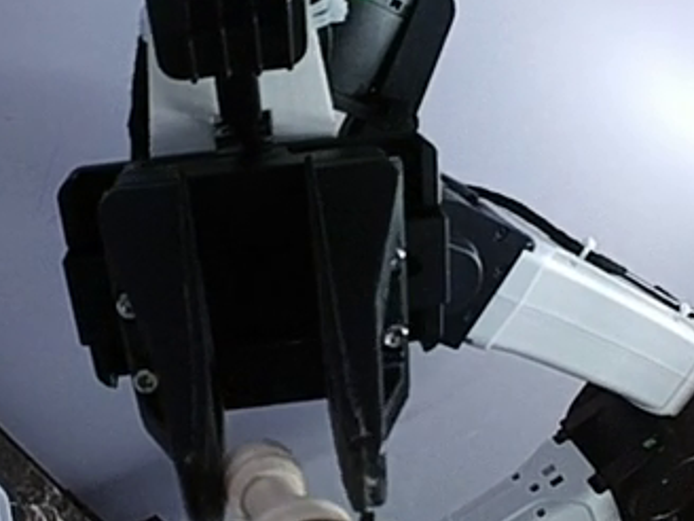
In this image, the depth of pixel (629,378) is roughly 36 centimetres.
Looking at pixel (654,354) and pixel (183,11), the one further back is pixel (654,354).
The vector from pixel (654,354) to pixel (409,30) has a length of 22 centimetres.
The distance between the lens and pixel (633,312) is 35 centimetres.
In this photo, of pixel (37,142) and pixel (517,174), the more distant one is pixel (517,174).
